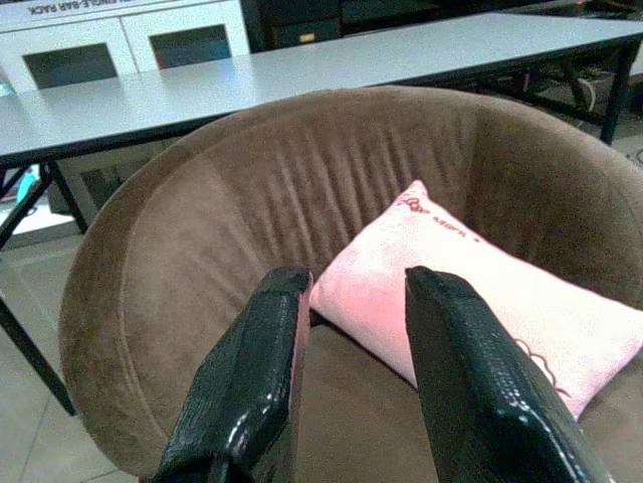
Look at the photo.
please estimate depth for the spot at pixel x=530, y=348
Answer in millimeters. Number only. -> 464
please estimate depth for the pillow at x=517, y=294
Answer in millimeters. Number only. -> 510
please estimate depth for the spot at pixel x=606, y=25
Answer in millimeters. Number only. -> 1004
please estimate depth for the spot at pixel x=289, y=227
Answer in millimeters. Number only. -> 664
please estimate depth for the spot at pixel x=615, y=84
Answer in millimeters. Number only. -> 1007
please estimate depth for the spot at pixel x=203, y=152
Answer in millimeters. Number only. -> 635
